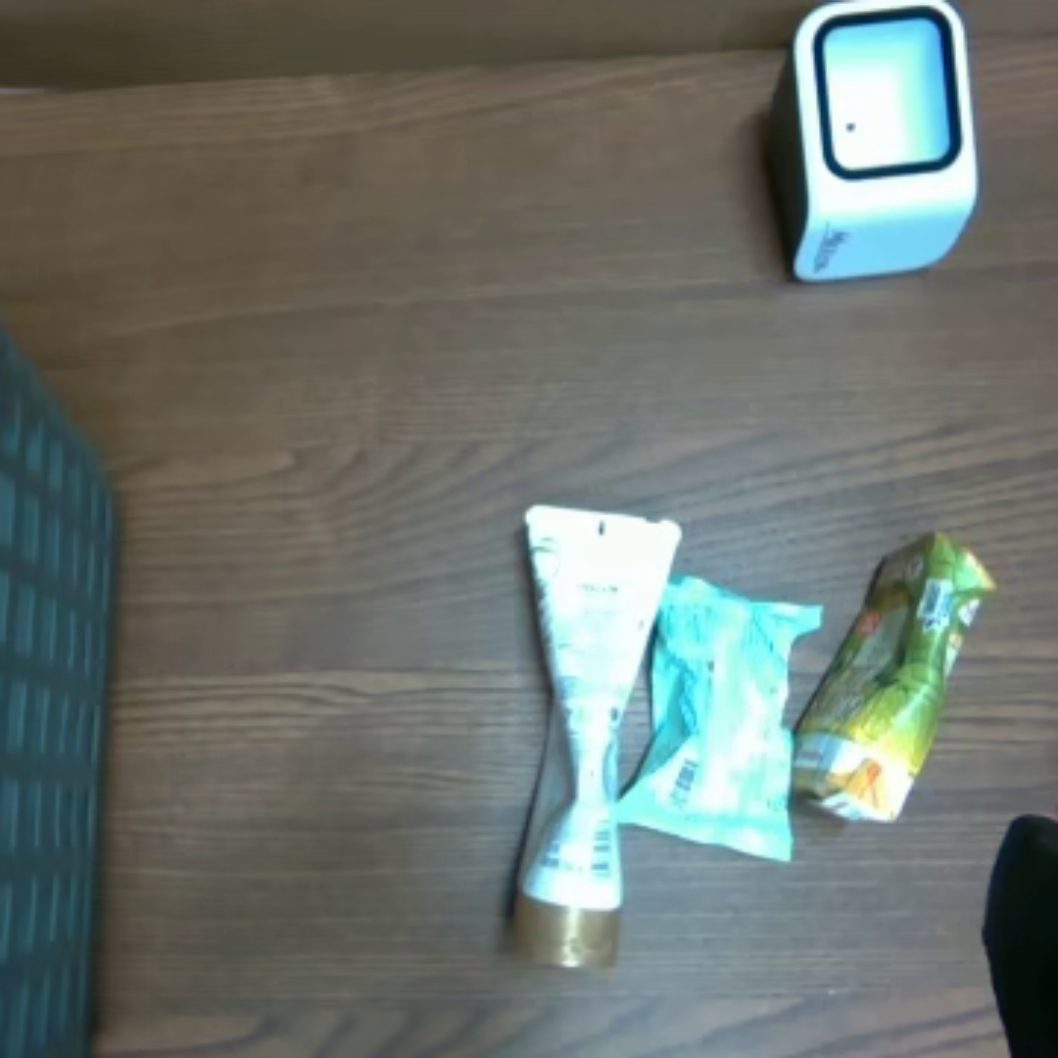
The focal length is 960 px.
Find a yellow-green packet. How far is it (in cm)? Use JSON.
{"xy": [868, 721], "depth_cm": 42.4}
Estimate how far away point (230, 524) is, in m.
0.520
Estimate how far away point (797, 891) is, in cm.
45.6
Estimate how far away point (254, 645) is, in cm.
50.1
